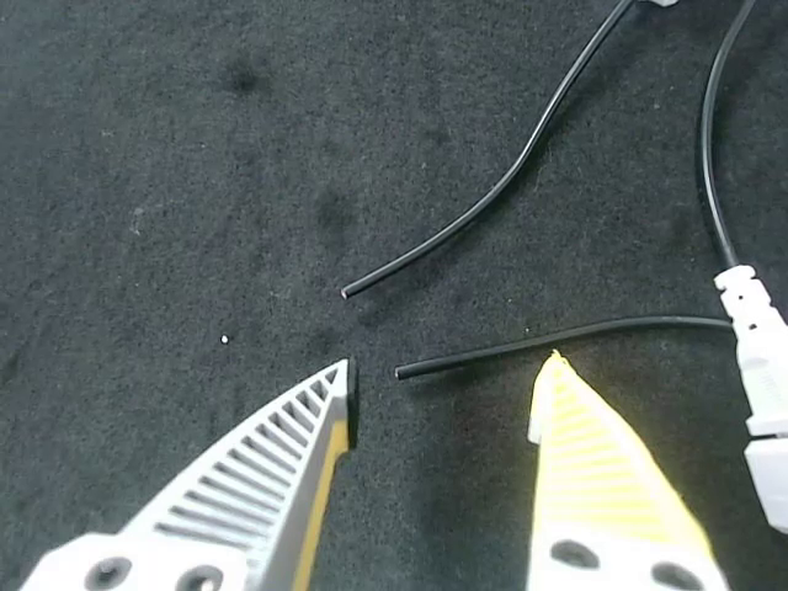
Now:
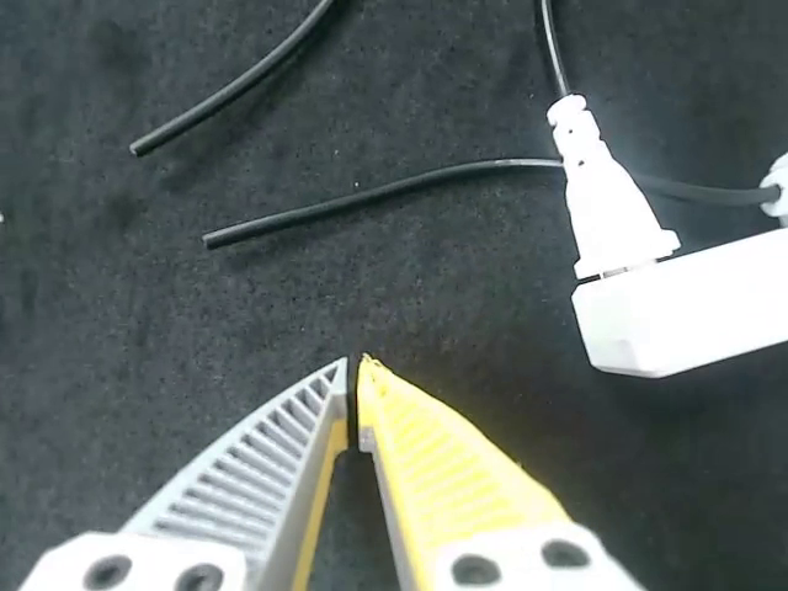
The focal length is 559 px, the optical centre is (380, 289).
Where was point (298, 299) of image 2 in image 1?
[471, 431]
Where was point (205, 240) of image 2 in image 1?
[395, 371]
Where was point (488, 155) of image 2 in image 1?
[652, 311]
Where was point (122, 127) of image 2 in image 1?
[329, 272]
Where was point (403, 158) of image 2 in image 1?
[570, 309]
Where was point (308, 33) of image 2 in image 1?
[489, 203]
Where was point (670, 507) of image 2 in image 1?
out of view
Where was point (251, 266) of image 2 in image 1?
[429, 396]
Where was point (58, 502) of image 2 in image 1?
out of view
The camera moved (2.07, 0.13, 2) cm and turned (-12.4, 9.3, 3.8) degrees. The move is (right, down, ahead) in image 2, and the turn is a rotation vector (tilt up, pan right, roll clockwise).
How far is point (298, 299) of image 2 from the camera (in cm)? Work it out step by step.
In image 1: (471, 431)
Lens distortion: small
Without the rotation = (471, 431) rotated by (12.4, -9.3, -3.8) degrees = (383, 303)
Parallax in x = 383 - 298 = 85 px
Pixels from centre = 383 - 380 = 3 px
Depth = (focal length * move right - pixels from centre * move ahead) / parallax = (559 * 2.07 - 3 * 2) / 85 = (1157.13 - 6) / 85 = 1151.13 / 85 = 13.5 cm
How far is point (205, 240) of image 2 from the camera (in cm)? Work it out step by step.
In image 1: (395, 371)
Lens distortion: small
Without the rotation = (395, 371) rotated by (12.4, -9.3, -3.8) degrees = (305, 251)
Parallax in x = 305 - 205 = 100 px
Pixels from centre = 305 - 380 = -75 px
Depth = (focal length * move right - pixels from centre * move ahead) / parallax = (559 * 2.07 - (-75) * 2) / 100 = (1157.13 - (-150)) / 100 = 1307.13 / 100 = 13.1 cm
